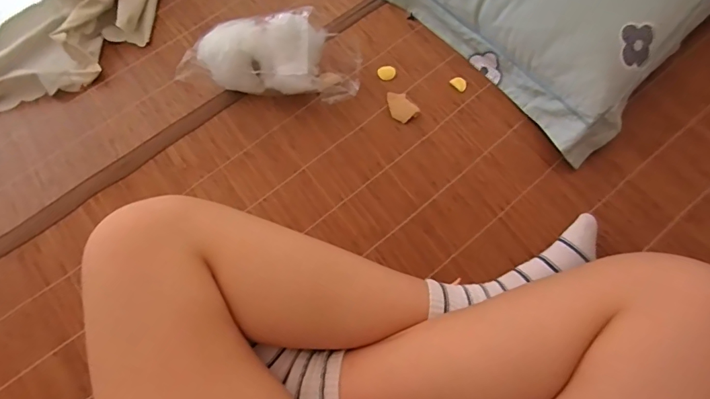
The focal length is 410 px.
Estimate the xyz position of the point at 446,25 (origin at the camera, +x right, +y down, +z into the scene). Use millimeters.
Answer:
(135, -257, 605)

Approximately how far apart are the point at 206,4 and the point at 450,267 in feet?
1.837

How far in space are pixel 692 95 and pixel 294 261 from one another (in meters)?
0.581

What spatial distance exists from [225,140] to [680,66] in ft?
2.119

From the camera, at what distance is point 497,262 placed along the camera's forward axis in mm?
517

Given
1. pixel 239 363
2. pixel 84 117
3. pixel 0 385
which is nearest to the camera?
pixel 239 363

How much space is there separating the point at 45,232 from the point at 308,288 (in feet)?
1.191

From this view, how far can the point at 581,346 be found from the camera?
1.132 ft

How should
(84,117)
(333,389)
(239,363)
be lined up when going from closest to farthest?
1. (239,363)
2. (333,389)
3. (84,117)

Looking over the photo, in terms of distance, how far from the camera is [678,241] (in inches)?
19.52

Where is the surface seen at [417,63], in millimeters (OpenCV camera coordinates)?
(94, -203, 611)

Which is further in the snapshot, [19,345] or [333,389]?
[19,345]

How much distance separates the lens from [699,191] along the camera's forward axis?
517 millimetres

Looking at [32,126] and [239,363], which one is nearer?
[239,363]

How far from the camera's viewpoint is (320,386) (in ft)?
1.429

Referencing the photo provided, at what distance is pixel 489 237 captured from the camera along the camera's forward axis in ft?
1.735

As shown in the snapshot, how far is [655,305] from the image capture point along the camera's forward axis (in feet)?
1.042

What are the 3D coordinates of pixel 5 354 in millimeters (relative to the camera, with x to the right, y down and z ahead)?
(-411, 182, 482)

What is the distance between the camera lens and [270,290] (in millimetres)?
417

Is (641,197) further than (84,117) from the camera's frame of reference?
No

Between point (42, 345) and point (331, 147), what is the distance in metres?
0.427

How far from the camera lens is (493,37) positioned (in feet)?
1.845

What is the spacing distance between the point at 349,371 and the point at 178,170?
1.136 feet
